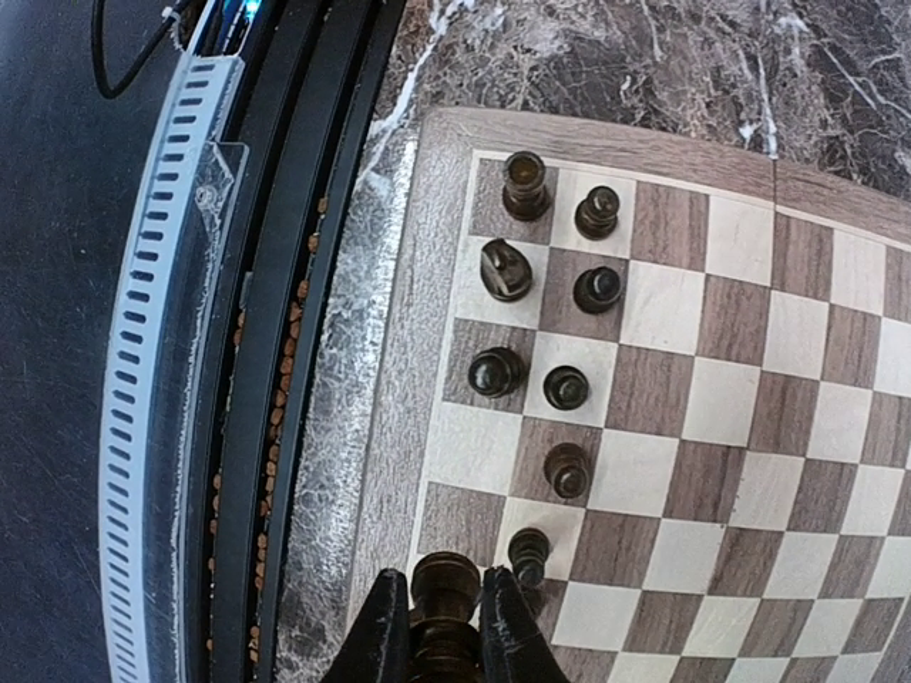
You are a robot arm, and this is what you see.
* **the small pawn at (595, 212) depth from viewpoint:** 14 centimetres
